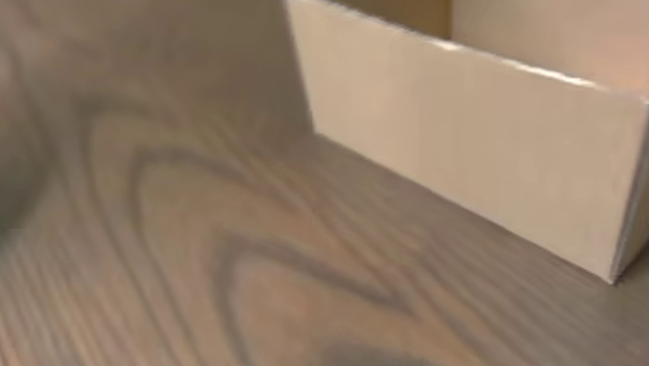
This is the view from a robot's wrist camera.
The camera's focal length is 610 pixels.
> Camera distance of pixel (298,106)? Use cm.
40.6 cm.
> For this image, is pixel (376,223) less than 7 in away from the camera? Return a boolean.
False
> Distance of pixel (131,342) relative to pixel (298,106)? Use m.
0.191 m.
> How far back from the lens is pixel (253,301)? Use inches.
11.5 in.
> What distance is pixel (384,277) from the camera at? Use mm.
290 mm.
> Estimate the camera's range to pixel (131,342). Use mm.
285 mm.
